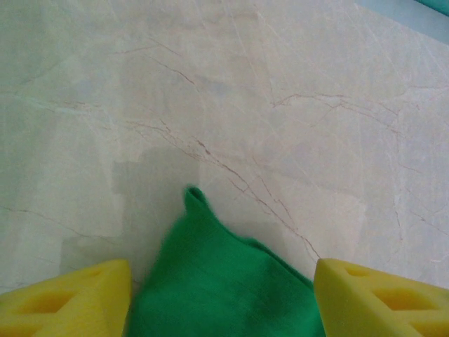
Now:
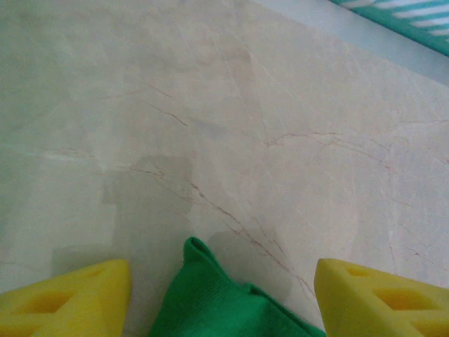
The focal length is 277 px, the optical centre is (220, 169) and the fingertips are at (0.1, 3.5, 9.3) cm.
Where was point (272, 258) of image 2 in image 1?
[276, 217]
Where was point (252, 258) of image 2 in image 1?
[257, 216]
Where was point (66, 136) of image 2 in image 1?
[75, 90]
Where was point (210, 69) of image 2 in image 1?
[217, 28]
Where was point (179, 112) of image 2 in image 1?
[186, 70]
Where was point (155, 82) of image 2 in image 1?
[162, 39]
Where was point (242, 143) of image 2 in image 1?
[248, 102]
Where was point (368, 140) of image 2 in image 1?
[376, 103]
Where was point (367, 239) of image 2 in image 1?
[372, 203]
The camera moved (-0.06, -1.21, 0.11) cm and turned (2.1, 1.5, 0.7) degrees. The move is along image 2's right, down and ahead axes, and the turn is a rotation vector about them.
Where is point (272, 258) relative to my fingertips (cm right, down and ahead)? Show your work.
Match in image 1: (276, 217)
Lens distortion: small
With the camera's turn undone = (276, 217) rotated by (-2.1, -1.5, -0.7) degrees = (269, 227)
Parallax in y = 227 − 258 = -31 px
Pixels from centre = 227 − 169 = 58 px
Depth = (focal length × move down − pixels from centre × move ahead) / parallax = (277 × (-1.21) − 58 × 0.11) / (-31) = (-335.17 − 6.38) / (-31) = -341.55 / (-31) = 11.0 cm
Right of the camera = (x − centre x) × depth / focal length = (272 − 220) × 11.0 / 277 = 2.1 cm
Down from the camera = (y − centre y) × depth / focal length = (258 − 169) × 11.0 / 277 = 3.5 cm
Offset = (right, down, depth) − fingertips = (2.1, 3.5, 11.0) − (0.1, 3.5, 9.3) = (2.0, 0.0, 1.7) cm
Is that point where the fingertips would close? no
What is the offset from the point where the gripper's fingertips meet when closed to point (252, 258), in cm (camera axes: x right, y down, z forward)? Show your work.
Match in image 1: (257, 216)
Lens distortion: small
With the camera's turn undone = (257, 216) rotated by (-2.1, -1.5, -0.7) degrees = (251, 226)
Parallax in y = 226 − 258 = -32 px
Pixels from centre = 226 − 169 = 57 px
Depth = (focal length × move down − pixels from centre × move ahead) / parallax = (277 × (-1.21) − 57 × 0.11) / (-32) = (-335.17 − 6.27) / (-32) = -341.44 / (-32) = 10.7 cm
Right of the camera = (x − centre x) × depth / focal length = (252 − 220) × 10.7 / 277 = 1.2 cm
Down from the camera = (y − centre y) × depth / focal length = (258 − 169) × 10.7 / 277 = 3.4 cm
Offset = (right, down, depth) − fingertips = (1.2, 3.4, 10.7) − (0.1, 3.5, 9.3) = (1.1, -0.1, 1.4) cm
Is that point where the fingertips would close? maybe
